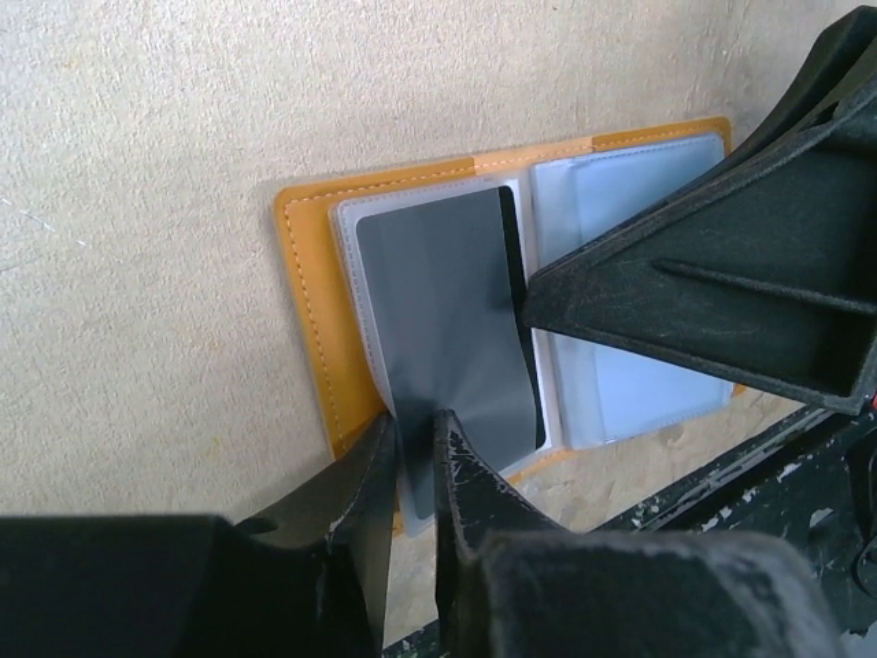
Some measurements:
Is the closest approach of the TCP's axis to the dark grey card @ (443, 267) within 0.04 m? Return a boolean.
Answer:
True
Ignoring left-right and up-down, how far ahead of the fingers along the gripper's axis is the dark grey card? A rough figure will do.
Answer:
0.03 m
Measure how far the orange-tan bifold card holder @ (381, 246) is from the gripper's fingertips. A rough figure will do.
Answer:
0.05 m
